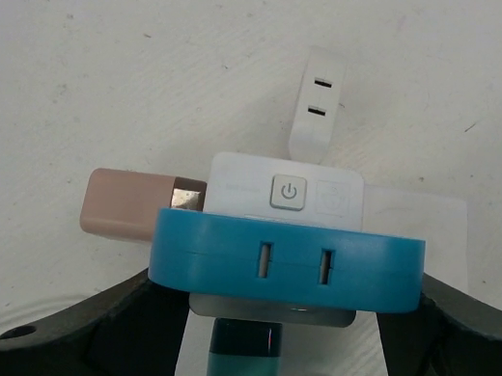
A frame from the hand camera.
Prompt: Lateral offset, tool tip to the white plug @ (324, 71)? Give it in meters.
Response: Right 0.017 meters.

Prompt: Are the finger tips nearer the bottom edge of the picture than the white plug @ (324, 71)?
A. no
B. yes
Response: B

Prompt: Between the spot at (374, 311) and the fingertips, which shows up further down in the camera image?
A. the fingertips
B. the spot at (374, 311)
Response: B

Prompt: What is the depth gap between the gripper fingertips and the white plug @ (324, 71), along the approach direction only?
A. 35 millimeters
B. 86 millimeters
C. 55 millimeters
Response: C

